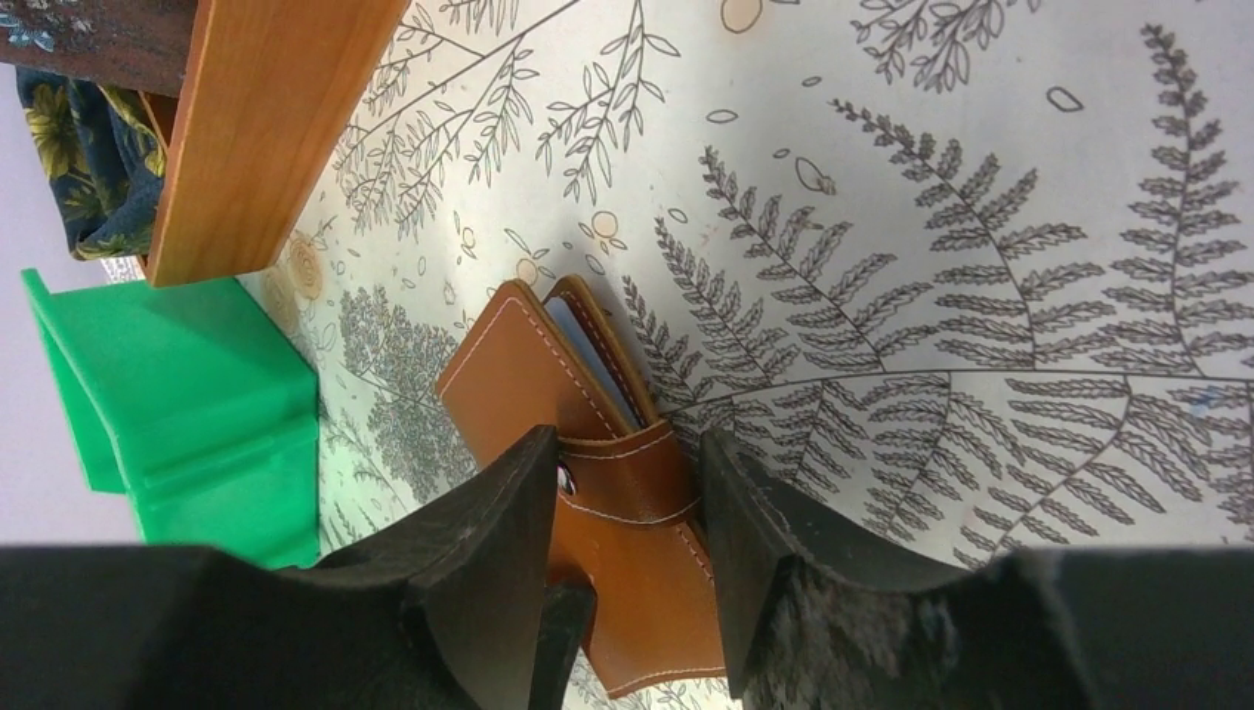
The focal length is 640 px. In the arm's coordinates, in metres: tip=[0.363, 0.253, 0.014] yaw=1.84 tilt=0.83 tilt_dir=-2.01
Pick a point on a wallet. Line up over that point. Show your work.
Wallet: pixel (537, 370)
Spot straight below the gripper: (629, 441)
Offset right in the picture ≈ -0.027 m
Offset up in the picture ≈ 0.012 m
Picture right, in the arm's axes = (cos(yaw), sin(yaw)) = (cos(1.84), sin(1.84)) = (-0.266, 0.964)
Picture up, in the arm's axes = (-sin(yaw), cos(yaw)) = (-0.964, -0.266)
Move = offset right · picture right + offset up · picture up = -0.027 · (-0.266, 0.964) + 0.012 · (-0.964, -0.266) = (-0.004, -0.029) m
Goal = tip + move = (0.363, 0.253) + (-0.004, -0.029) = (0.359, 0.224) m
Distance to move = √((-0.004)² + (-0.029)²) = 0.029 m
Lined up before the move (within 0.02 m)? 0.029 ≥ 0.02, so no
